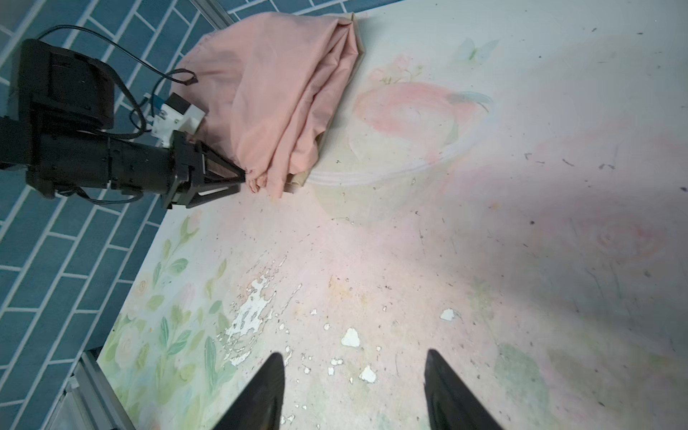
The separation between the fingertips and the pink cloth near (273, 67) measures 14.0 inches.
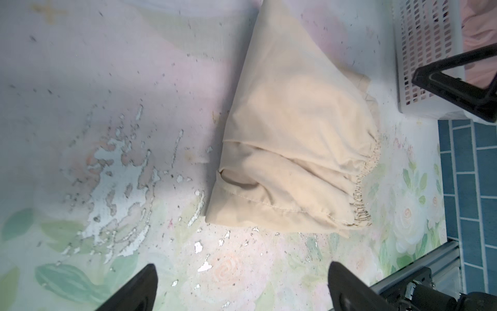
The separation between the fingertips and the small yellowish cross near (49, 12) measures 10.0 inches.
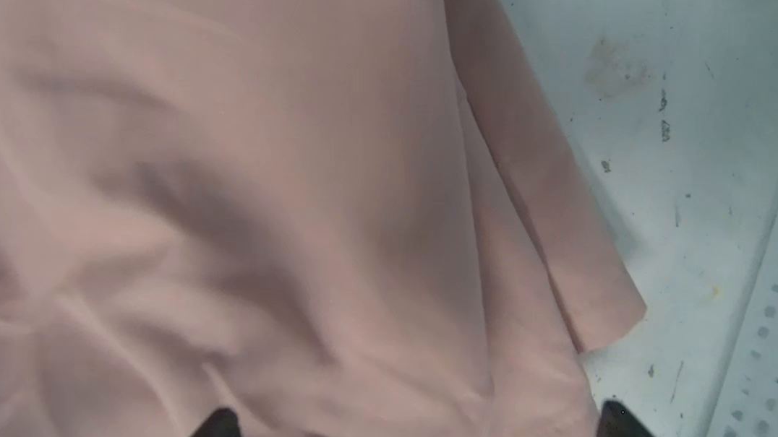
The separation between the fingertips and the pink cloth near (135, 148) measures 3.8 inches.
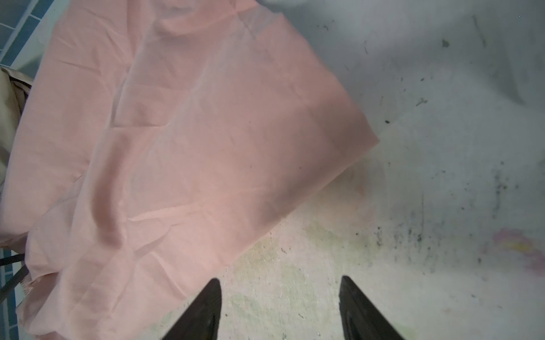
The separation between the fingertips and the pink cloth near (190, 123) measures 5.4 inches.
